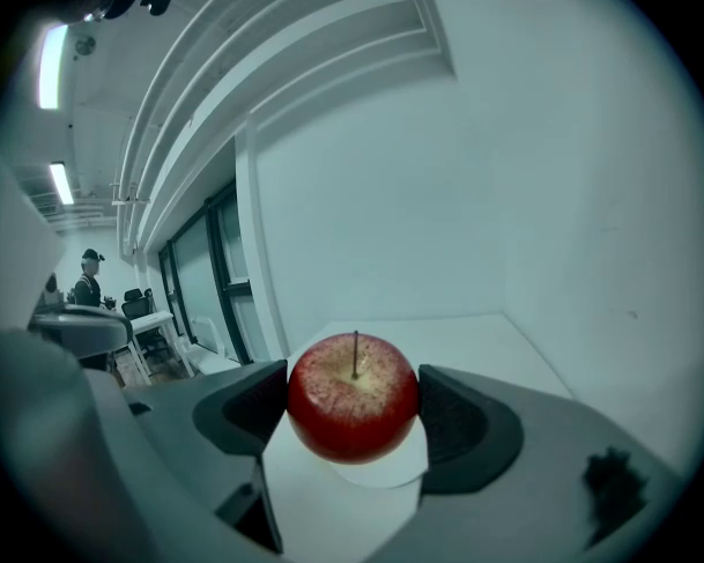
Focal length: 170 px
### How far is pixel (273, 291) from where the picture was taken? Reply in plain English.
The z-distance from the camera to pixel (273, 291) is 76.7 centimeters.

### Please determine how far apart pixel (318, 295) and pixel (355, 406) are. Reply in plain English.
Measured in 3D, the distance from pixel (318, 295) to pixel (355, 406) is 62.8 centimeters.

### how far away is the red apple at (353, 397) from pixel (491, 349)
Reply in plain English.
The segment joining pixel (491, 349) and the red apple at (353, 397) has a length of 41.0 centimeters.

